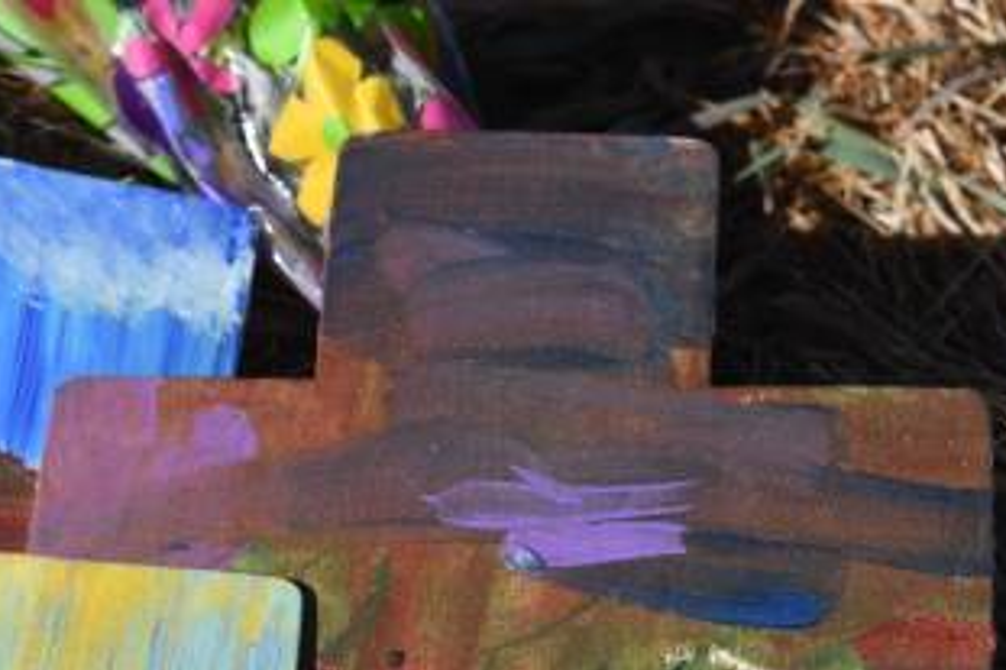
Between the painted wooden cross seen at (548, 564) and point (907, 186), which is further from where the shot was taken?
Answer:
Point (907, 186)
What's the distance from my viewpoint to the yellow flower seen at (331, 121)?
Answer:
Approx. 874 mm
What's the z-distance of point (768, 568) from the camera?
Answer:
Approx. 782 mm
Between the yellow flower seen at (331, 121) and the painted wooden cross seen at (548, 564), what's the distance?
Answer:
Approx. 134 mm
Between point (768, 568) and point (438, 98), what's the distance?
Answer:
Approx. 151 mm
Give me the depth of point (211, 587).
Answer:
Approx. 779 mm
